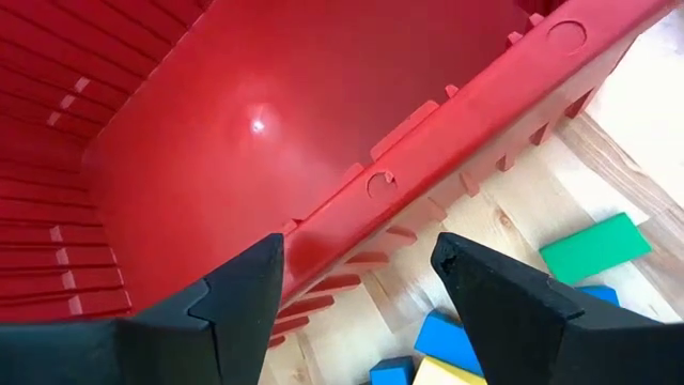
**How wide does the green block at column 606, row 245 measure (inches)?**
1

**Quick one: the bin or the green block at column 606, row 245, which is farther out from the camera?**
bin

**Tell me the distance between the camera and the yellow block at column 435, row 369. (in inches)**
11

